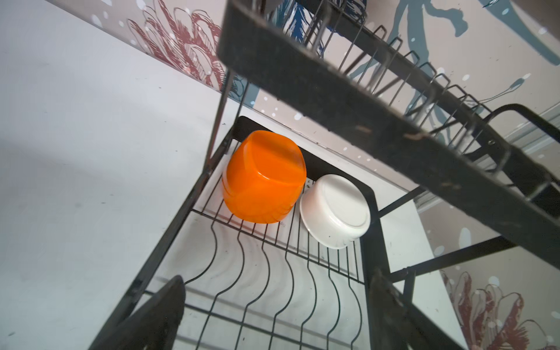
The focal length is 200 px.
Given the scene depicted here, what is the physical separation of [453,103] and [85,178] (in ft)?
1.506

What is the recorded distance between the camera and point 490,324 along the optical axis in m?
0.387

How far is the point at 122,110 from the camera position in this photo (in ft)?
1.025

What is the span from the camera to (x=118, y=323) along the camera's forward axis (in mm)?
140

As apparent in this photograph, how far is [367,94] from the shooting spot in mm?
64

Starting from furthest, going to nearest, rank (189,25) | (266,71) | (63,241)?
(189,25) → (63,241) → (266,71)

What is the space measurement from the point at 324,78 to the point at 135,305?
7.92 inches

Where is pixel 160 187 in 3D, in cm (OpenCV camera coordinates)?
(-16.3, 2.0, 27.1)

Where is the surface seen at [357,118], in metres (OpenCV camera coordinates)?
(0.028, -0.018, 0.069)

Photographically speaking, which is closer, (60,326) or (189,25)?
(60,326)

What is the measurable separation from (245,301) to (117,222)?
0.172m

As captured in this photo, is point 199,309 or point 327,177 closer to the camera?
point 199,309

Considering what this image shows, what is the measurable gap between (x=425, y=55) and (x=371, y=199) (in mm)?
289

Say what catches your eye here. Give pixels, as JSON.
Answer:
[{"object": "black wire dish rack", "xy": [371, 251]}]

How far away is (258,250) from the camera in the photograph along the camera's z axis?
27.8 cm

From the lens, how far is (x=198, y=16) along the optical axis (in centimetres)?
40.1

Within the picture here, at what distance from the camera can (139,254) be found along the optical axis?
0.219 metres

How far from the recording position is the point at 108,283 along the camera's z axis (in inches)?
7.70
